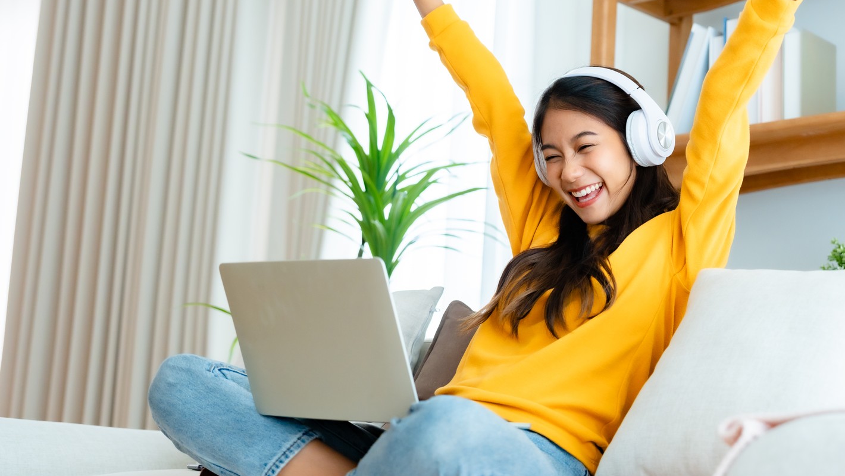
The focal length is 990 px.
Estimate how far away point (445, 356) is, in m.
1.729
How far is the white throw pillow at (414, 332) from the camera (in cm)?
186.5
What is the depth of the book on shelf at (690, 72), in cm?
221.3
